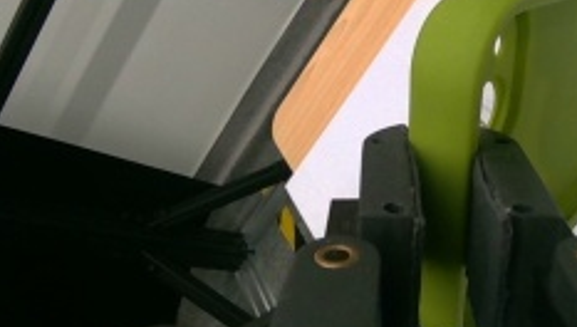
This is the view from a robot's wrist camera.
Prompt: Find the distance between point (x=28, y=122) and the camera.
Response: About 56.1 inches.

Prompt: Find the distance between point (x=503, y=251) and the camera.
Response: About 2.9 inches.

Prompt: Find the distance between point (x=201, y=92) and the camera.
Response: About 60.9 inches.

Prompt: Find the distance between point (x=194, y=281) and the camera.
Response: About 52.9 inches.

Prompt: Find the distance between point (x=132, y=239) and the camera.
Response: About 51.8 inches.

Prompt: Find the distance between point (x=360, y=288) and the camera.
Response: About 2.6 inches.

